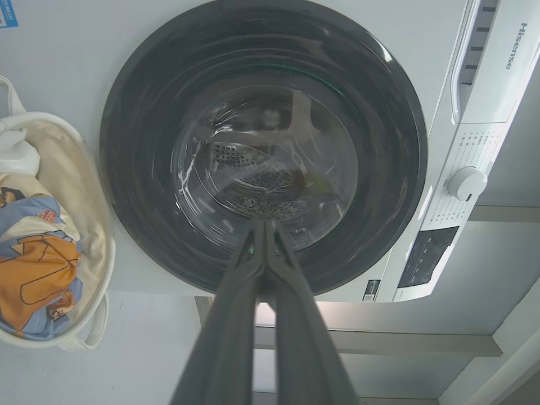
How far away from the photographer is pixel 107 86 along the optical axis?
381mm

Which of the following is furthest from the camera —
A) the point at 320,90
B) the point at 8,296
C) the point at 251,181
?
the point at 251,181

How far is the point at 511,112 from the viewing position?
375mm

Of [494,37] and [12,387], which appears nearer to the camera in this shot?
[494,37]

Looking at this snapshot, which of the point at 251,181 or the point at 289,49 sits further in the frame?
the point at 251,181

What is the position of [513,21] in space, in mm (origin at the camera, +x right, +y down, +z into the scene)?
(292, -217, 311)

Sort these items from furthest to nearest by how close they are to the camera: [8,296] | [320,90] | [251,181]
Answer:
[251,181], [320,90], [8,296]

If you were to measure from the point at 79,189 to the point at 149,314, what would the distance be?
85.0 cm

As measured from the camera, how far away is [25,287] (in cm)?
29.1

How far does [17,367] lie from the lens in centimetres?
52.7

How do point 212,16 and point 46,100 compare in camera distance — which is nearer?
point 212,16

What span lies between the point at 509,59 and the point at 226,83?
36.8 cm

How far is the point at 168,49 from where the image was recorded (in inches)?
12.67

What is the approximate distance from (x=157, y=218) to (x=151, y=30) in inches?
10.99

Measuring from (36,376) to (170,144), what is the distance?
23.54 inches

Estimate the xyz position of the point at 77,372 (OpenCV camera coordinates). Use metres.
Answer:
(-0.503, 0.445, 0.711)

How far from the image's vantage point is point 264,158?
463 millimetres

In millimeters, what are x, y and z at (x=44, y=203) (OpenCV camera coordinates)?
(-276, 1, 331)

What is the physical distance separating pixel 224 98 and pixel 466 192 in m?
0.406

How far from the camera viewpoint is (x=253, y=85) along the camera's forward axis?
383mm

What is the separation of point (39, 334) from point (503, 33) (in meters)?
0.671

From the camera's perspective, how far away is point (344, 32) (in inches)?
11.81

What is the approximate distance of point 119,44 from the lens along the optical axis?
13.78 inches
